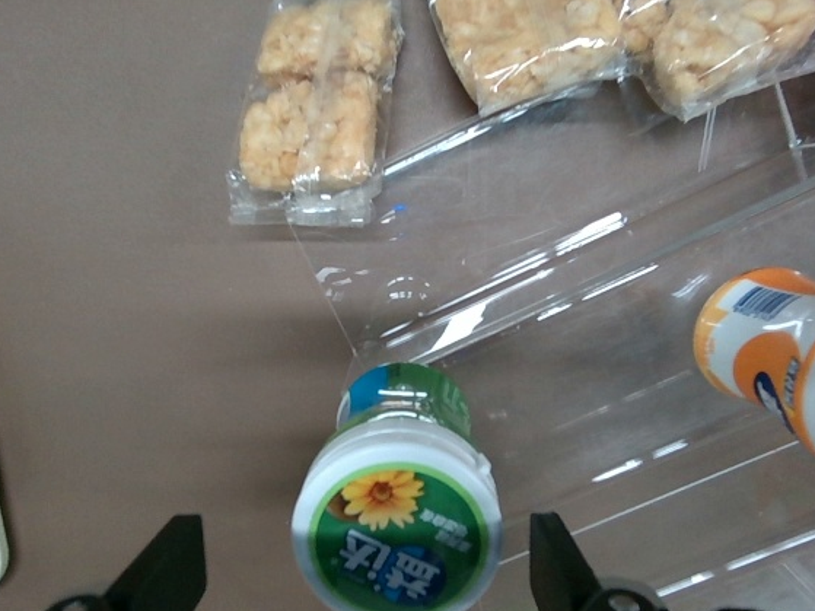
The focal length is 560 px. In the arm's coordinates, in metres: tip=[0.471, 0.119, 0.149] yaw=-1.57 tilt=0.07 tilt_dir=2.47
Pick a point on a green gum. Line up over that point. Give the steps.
Green gum: pixel (397, 524)
Going straight down, the gripper lands at: (372, 520)
Gap right in the picture ≈ 0.008 m
Gap up in the picture ≈ 0.006 m
Picture right, in the arm's axes = (cos(yaw), sin(yaw)) = (cos(-1.57), sin(-1.57)) = (0.001, -1.000)
Picture up, in the arm's axes = (-sin(yaw), cos(yaw)) = (1.000, 0.001)
Move = gap right × picture right + gap up × picture up = 0.008 × (0.001, -1.000) + 0.006 × (1.000, 0.001) = (0.006, -0.008) m
Target = tip + move = (0.471, 0.119) + (0.006, -0.008) = (0.477, 0.111) m
Distance to move = √(0.006² + (-0.008)²) = 0.010 m
Lined up already (within 0.02 m)? 0.010 < 0.02, so yes
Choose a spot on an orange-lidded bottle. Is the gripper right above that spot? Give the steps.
Orange-lidded bottle: pixel (793, 362)
Going straight down, the gripper lands at: (372, 520)
Gap right in the picture ≈ 0.118 m
Gap up in the picture ≈ 0.041 m
Picture right, in the arm's axes = (cos(yaw), sin(yaw)) = (cos(-1.57), sin(-1.57)) = (0.001, -1.000)
Picture up, in the arm's axes = (-sin(yaw), cos(yaw)) = (1.000, 0.001)
Move = gap right × picture right + gap up × picture up = 0.118 × (0.001, -1.000) + 0.041 × (1.000, 0.001) = (0.041, -0.118) m
Target = tip + move = (0.471, 0.119) + (0.041, -0.118) = (0.512, 0.001) m
Distance to move = √(0.041² + (-0.118)²) = 0.125 m
Lined up (within 0.02 m)? 0.125 ≥ 0.02, so no
